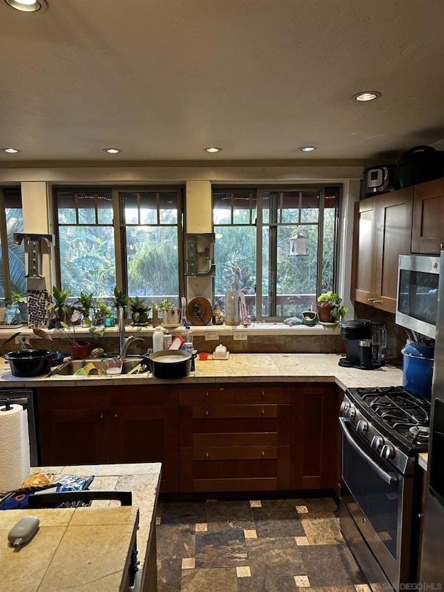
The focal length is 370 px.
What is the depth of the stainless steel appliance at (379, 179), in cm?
275.8
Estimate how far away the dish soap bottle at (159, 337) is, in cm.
284.8
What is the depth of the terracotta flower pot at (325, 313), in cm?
318.8
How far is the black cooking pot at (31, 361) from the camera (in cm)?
255.3
